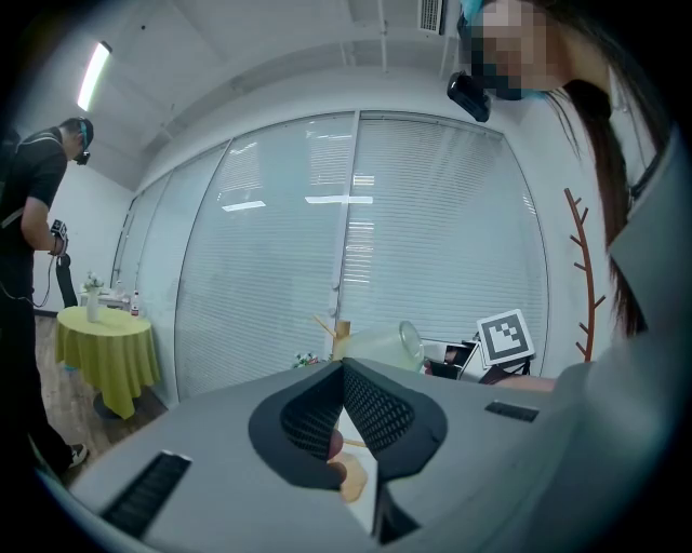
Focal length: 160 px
Pick the nearer of the spot at 447,354 and the spot at 291,302.
spot at 447,354

Pick the nearer of the spot at 487,205 and the spot at 282,149.
spot at 487,205

Pick the nearer of the spot at 479,238 and the spot at 435,158.
spot at 479,238

What's the distance to the spot at 397,242 from the camera position in inches?
26.3

